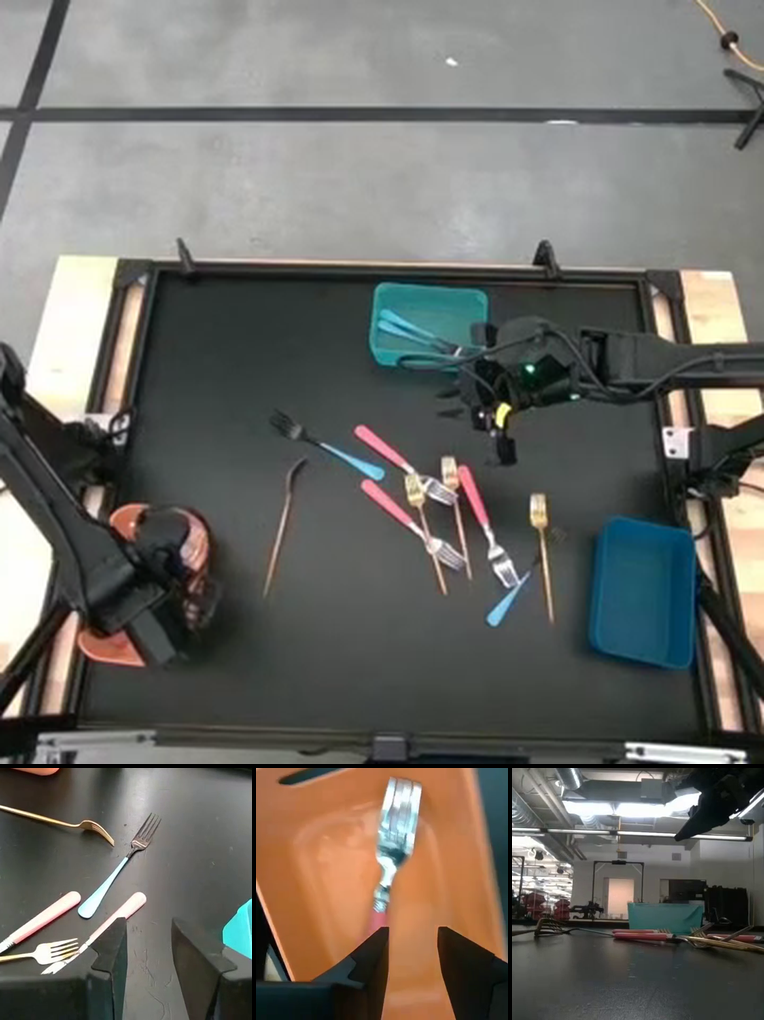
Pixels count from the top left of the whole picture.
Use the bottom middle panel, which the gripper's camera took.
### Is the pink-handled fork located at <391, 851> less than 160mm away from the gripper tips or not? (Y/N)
Y.

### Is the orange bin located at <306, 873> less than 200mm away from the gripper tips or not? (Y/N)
Y.

